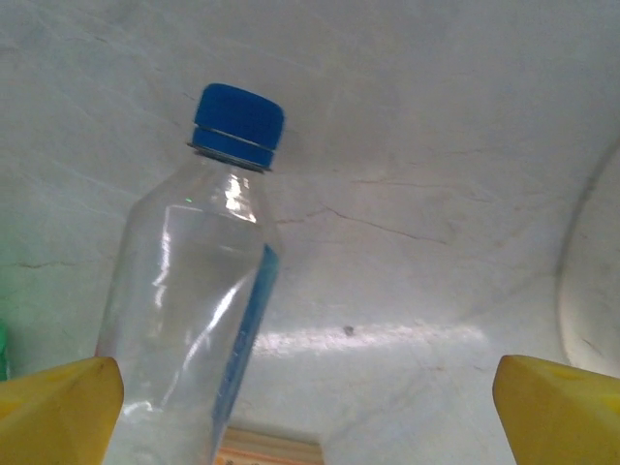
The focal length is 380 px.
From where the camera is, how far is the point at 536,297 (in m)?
0.190

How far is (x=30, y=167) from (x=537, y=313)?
9.64 inches

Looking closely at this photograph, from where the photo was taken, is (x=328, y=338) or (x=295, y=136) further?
(x=328, y=338)

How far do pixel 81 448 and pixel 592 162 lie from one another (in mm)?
224

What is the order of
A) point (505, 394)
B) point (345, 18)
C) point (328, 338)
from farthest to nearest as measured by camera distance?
point (328, 338)
point (345, 18)
point (505, 394)

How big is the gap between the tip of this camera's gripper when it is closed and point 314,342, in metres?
0.093

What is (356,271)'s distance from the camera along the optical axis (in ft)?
0.587

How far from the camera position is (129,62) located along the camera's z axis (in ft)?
0.497

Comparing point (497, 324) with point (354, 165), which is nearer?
point (354, 165)

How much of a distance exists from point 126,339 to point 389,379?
129mm

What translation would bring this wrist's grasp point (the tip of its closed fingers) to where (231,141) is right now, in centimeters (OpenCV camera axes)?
(-2.7, -6.8, 4.2)

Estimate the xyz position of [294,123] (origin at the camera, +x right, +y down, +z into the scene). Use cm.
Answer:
(-0.4, -4.7, 16.2)

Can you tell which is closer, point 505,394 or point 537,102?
point 505,394

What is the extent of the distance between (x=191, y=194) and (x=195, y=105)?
0.037 m

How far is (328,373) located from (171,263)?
9.2 cm

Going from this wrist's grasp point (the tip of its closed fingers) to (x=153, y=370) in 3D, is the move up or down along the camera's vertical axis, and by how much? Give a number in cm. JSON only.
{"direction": "down", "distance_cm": 2.9}

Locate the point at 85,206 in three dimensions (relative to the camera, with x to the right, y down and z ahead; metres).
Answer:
(-0.094, -0.012, 0.162)

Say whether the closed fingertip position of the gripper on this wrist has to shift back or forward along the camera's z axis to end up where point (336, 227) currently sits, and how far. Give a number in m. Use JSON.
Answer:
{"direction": "forward", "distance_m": 0.081}

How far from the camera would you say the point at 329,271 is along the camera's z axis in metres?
0.178

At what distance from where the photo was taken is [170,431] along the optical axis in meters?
0.184

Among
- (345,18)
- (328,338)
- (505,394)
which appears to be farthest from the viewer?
(328,338)

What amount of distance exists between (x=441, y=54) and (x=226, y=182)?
0.354ft

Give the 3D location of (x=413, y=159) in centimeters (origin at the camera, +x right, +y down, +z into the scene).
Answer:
(4.9, -3.3, 17.0)

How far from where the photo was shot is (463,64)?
0.164m

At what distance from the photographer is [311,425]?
19.4cm

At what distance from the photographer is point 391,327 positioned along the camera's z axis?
0.612 feet

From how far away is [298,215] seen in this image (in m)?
0.171
